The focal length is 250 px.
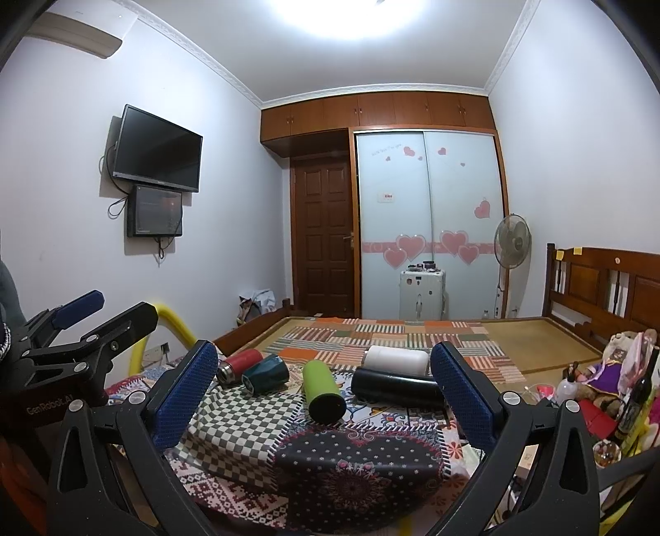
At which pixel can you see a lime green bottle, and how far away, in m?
(322, 389), 0.403 m

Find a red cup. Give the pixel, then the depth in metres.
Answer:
(239, 365), 0.538 metres

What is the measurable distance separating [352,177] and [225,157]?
3.984ft

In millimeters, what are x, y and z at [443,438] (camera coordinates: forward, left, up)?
(312, -193, -262)

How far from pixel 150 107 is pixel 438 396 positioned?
193.0cm

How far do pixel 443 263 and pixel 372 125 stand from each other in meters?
1.524

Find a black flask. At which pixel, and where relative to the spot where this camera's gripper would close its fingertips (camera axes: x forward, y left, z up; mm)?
(395, 387), offset (293, -133, -173)

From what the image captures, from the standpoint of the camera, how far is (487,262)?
81.60 inches

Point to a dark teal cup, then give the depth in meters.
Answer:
(265, 373), 0.491 meters

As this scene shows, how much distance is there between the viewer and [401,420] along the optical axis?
0.381 m

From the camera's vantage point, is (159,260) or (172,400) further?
(159,260)

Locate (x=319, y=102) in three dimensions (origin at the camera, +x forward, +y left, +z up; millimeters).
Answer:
(2300, 29, 1838)

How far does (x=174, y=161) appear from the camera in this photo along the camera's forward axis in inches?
51.43

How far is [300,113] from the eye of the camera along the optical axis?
236.9cm

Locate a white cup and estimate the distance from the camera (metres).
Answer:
[397, 359], 0.487 metres

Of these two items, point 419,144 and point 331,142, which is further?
point 331,142

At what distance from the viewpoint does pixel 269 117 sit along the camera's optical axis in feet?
8.092

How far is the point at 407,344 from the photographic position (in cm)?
118.7

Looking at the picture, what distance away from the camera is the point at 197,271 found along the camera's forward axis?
1713mm

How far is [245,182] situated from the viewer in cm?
232.7

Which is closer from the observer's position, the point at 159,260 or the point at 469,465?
the point at 469,465

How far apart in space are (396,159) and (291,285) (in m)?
2.017
